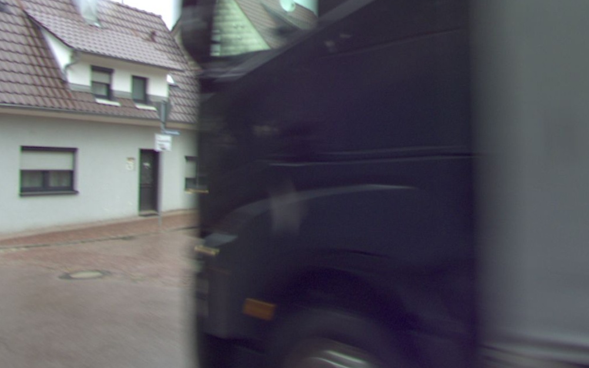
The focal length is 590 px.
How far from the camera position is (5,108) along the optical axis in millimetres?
14059

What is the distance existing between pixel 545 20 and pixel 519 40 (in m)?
0.11

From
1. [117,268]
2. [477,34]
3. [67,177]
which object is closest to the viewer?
[477,34]

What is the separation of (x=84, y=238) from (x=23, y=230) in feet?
6.10

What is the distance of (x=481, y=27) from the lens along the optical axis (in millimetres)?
2057

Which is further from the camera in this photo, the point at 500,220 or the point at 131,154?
the point at 131,154

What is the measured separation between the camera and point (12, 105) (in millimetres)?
14259

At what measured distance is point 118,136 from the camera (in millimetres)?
17523

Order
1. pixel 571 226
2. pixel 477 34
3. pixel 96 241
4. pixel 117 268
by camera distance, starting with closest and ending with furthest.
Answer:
1. pixel 571 226
2. pixel 477 34
3. pixel 117 268
4. pixel 96 241

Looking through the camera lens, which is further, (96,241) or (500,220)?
(96,241)

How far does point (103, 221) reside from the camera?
17.3 meters

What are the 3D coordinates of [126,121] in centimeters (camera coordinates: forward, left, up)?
(1742, 484, 177)

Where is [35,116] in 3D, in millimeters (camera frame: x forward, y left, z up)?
(15095, 6393, 1642)

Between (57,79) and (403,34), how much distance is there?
1532cm

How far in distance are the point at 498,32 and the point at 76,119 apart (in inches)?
612

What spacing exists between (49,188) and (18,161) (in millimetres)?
1199

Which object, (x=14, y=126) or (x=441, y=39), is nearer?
(x=441, y=39)

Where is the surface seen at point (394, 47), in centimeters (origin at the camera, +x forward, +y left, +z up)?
(237, -41, 54)

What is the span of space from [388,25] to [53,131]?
15.0 metres

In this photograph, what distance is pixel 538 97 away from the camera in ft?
6.26

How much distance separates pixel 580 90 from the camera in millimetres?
1820

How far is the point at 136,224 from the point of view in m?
17.2

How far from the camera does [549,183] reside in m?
1.88
